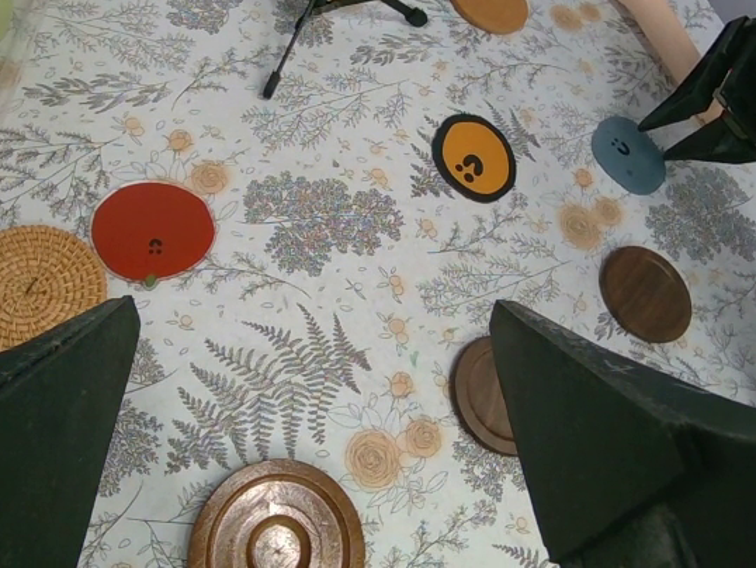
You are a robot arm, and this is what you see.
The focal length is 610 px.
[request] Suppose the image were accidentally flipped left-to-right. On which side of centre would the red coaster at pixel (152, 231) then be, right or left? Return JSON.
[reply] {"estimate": "right"}
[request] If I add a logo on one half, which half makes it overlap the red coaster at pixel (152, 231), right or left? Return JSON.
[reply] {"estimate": "left"}
